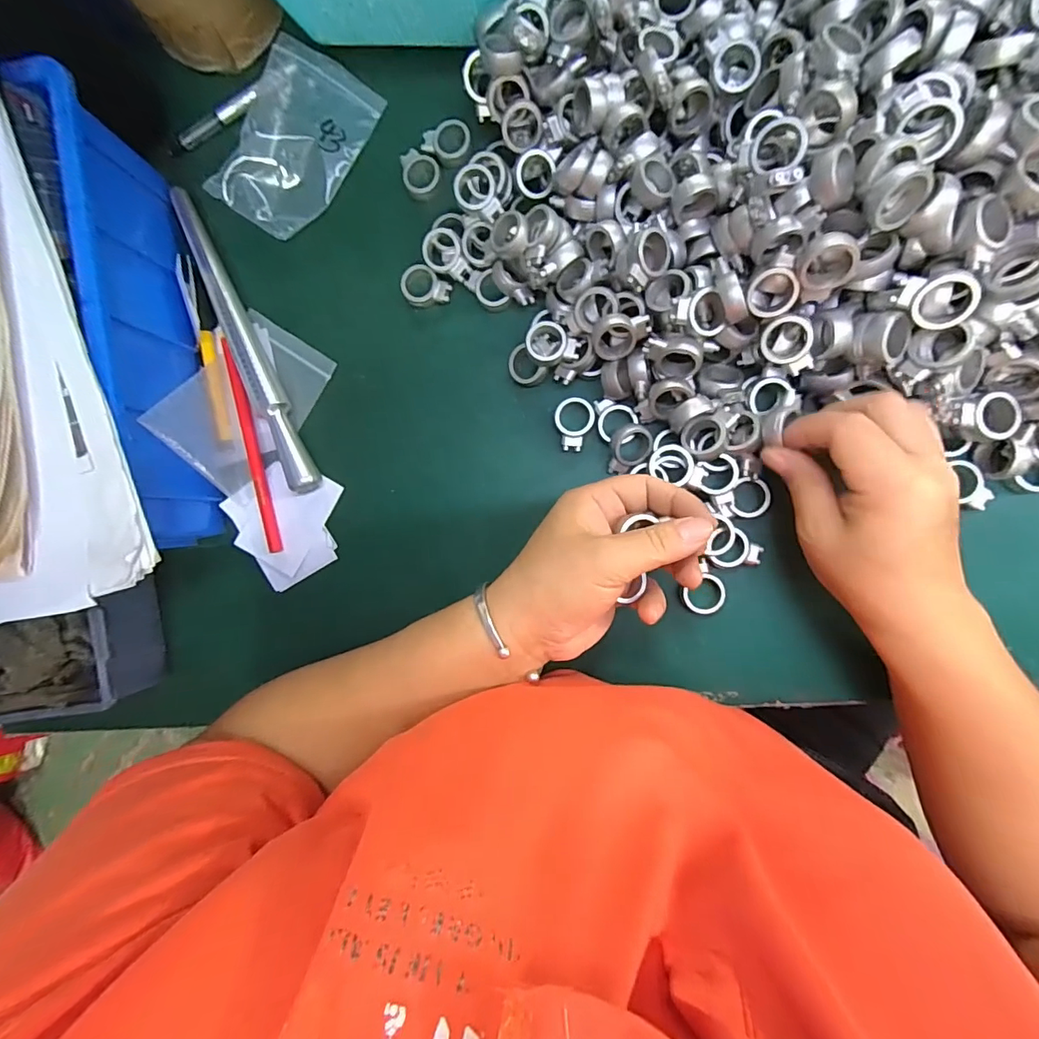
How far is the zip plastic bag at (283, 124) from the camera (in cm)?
33.2
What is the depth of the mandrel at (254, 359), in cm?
33.6
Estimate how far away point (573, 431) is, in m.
0.310
